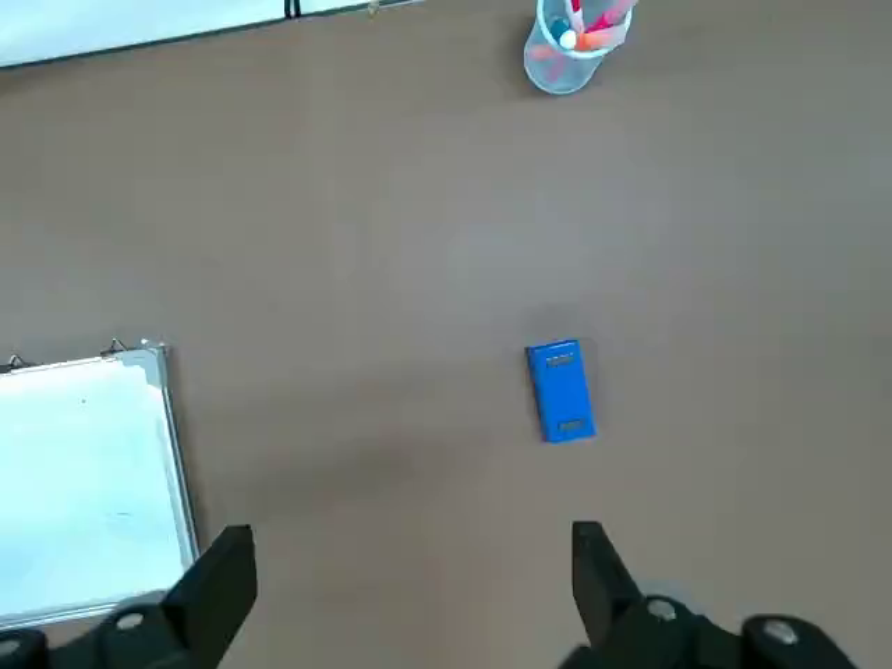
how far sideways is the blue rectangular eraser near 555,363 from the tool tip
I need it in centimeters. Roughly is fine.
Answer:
Right by 12 centimeters
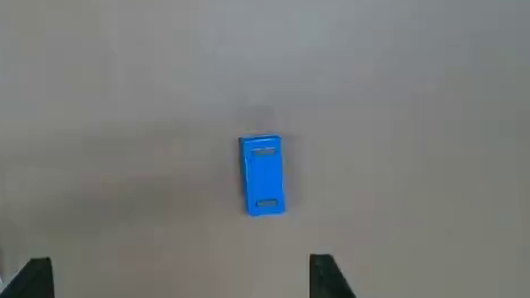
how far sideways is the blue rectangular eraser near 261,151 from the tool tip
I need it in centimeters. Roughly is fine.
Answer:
Right by 8 centimeters
